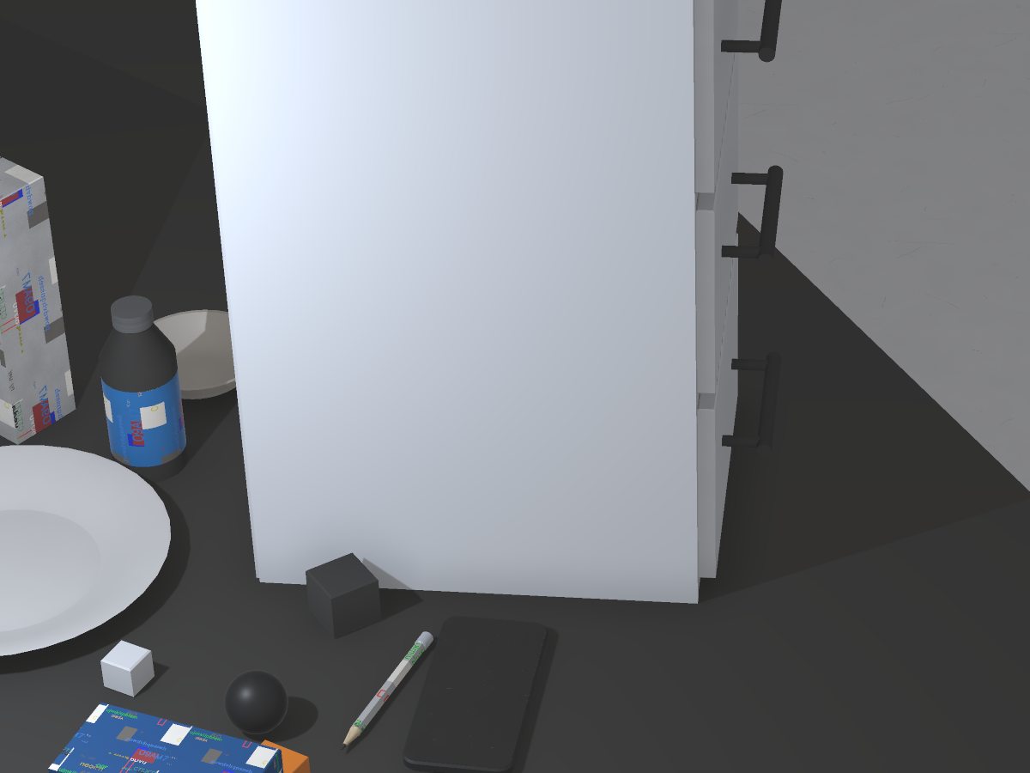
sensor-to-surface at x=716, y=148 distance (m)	2.13
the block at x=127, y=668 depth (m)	2.23
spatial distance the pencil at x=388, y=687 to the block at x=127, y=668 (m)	0.18
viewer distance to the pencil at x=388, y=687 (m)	2.23
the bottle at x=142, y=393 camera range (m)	2.40
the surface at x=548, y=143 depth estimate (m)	2.11
